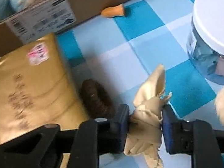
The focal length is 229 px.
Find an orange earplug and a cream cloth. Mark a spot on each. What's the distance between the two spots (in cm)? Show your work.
Orange earplug: pixel (113, 11), depth ≈ 29.4 cm
Cream cloth: pixel (149, 113), depth ≈ 14.6 cm
Difference across the image ≈ 10.4 cm
Depth difference = 29.4 − 14.6 = 14.8 cm
Distance = √(difference across the image² + depth difference²) = √(10.4² + 14.8²) = 18.1 cm
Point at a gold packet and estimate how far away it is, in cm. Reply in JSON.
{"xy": [26, 92], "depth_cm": 18.2}
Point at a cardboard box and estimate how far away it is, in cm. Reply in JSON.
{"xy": [50, 3], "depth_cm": 23.9}
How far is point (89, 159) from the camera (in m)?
0.070
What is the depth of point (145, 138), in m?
0.142
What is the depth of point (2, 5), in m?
0.256
